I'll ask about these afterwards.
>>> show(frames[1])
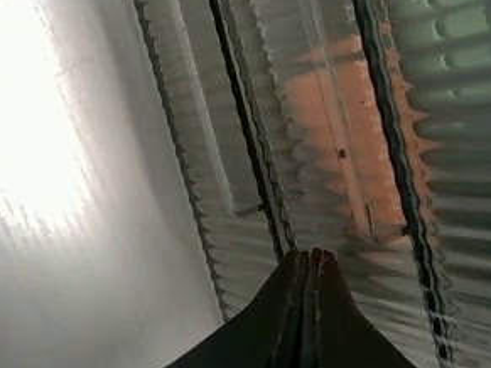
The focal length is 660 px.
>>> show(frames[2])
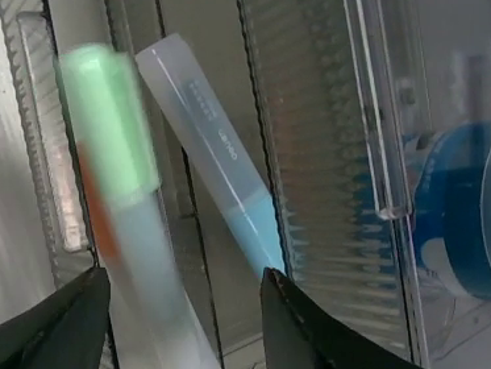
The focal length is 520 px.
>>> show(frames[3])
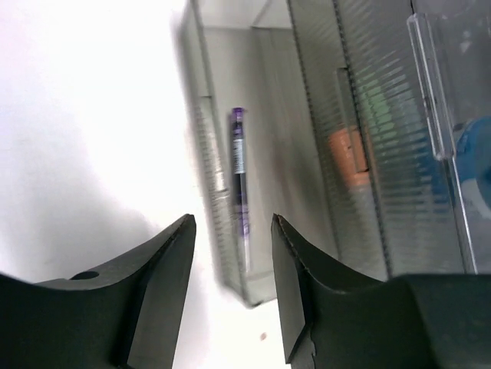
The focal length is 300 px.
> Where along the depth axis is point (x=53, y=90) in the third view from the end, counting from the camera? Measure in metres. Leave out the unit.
0.194
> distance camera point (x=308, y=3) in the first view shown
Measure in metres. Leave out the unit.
0.120
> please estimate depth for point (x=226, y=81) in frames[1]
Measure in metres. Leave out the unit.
0.153
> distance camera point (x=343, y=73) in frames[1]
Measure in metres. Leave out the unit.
0.119
